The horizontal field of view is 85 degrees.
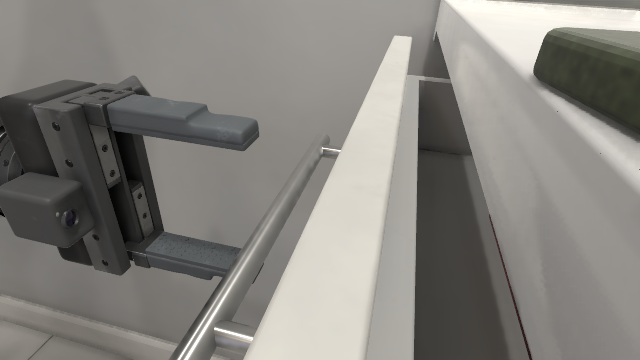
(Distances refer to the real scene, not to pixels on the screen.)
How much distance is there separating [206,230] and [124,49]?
1.002 feet

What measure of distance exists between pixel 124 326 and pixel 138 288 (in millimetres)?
174

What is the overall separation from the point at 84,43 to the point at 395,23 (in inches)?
16.70

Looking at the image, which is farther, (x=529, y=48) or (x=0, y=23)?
(x=0, y=23)

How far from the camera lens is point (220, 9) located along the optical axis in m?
0.42

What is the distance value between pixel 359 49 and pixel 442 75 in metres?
0.10

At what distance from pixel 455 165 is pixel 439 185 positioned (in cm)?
4.5

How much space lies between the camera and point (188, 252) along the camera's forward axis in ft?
0.74

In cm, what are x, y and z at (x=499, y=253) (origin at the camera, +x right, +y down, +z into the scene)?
(11.2, 4.6, 21.7)

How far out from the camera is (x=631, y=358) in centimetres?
3.1

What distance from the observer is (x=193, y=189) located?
1.870ft

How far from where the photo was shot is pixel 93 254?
8.63 inches

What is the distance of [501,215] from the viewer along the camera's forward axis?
0.07m

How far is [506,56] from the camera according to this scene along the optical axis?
3.45 inches

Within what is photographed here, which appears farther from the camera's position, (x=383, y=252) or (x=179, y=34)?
(x=179, y=34)

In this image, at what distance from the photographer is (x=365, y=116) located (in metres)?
0.14

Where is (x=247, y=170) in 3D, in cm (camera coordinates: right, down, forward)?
(-10.9, -1.4, 52.4)

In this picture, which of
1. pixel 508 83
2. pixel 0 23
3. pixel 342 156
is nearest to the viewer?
pixel 508 83

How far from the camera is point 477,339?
166 millimetres

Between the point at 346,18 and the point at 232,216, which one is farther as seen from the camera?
the point at 232,216

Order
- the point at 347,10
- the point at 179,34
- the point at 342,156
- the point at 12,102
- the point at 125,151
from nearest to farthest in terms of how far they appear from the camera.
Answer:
1. the point at 342,156
2. the point at 12,102
3. the point at 125,151
4. the point at 347,10
5. the point at 179,34

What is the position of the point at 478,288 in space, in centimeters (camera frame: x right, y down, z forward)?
(8.8, 6.0, 19.3)

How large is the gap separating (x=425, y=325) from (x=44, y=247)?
2.890 ft
